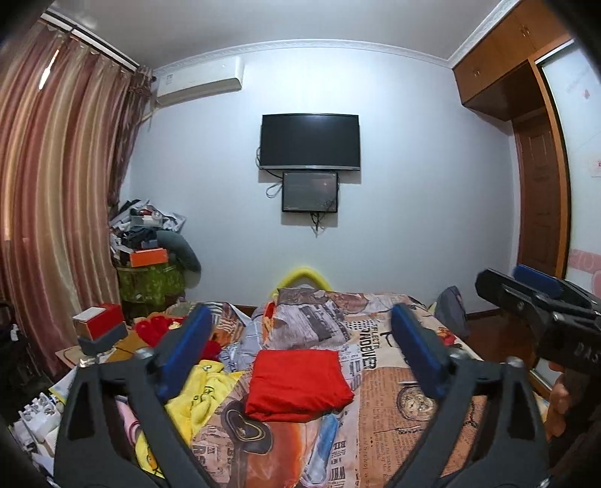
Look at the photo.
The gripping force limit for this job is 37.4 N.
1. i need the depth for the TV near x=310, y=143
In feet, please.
4.9 ft.
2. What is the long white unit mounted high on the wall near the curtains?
It is an air conditioner.
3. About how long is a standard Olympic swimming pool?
An Olympic swimming pool is 50 metres long.
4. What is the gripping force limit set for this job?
37.4 N
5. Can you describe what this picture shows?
A bedroom seen past robot gripper parts, with clothes lying on a bed, screens on the far wall, and long curtains on the left.
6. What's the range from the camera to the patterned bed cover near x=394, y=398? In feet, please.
1.3 ft.
